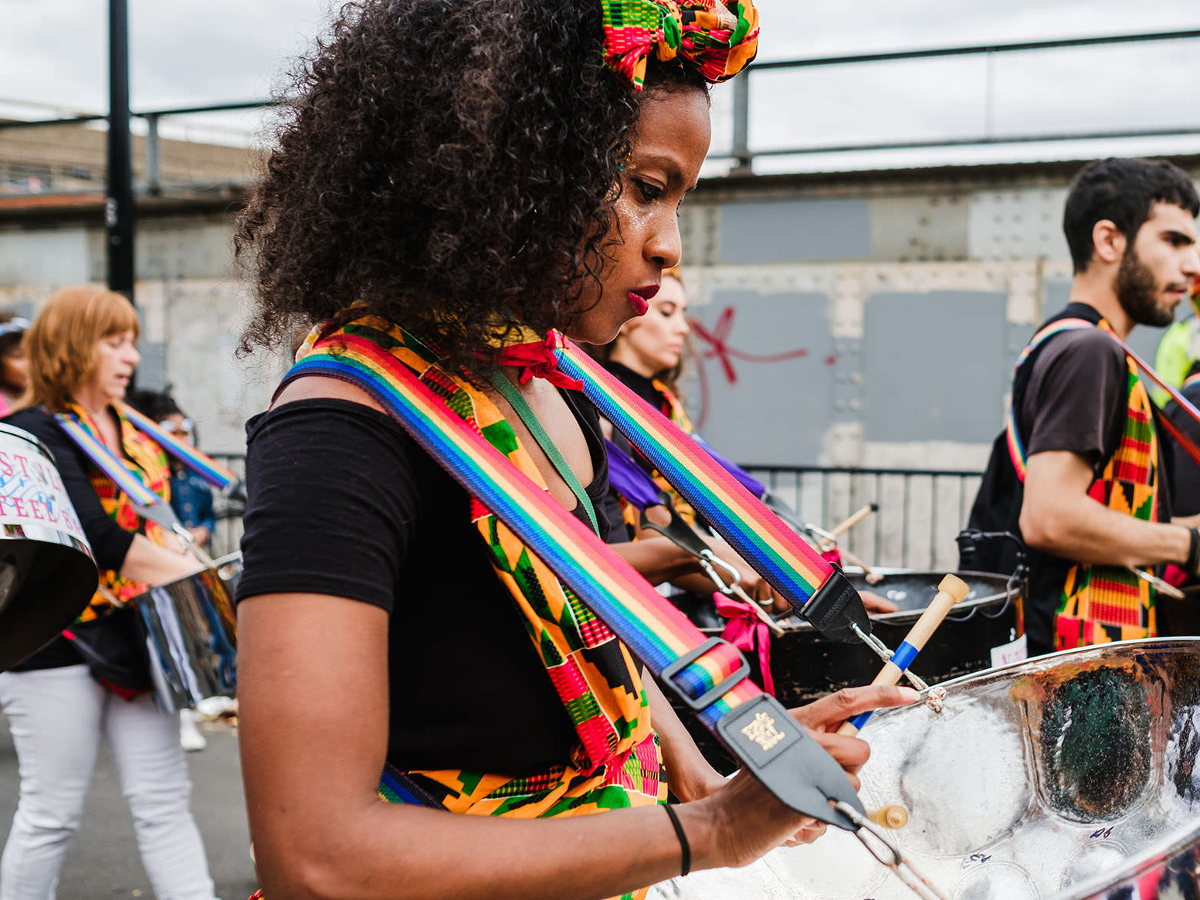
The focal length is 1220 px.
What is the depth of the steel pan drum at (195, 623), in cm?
285.7
